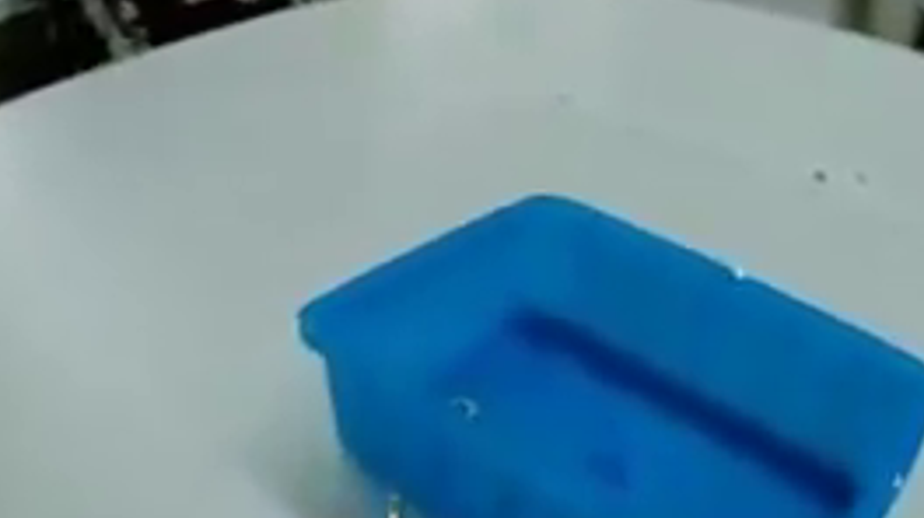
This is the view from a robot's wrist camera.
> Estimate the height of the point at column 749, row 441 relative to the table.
It's 0.000 m up.
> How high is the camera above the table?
It's 0.178 m up.
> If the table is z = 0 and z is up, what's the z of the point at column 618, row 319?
It's 0.019 m up.
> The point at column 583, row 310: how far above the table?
Its height is 0.016 m.
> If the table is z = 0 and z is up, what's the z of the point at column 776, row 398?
Its height is 0.019 m.
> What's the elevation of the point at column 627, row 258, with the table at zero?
Its height is 0.043 m.
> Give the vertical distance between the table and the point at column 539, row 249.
It's 0.035 m up.
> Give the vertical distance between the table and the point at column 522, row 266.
It's 0.028 m up.
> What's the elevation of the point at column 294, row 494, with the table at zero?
It's 0.000 m up.
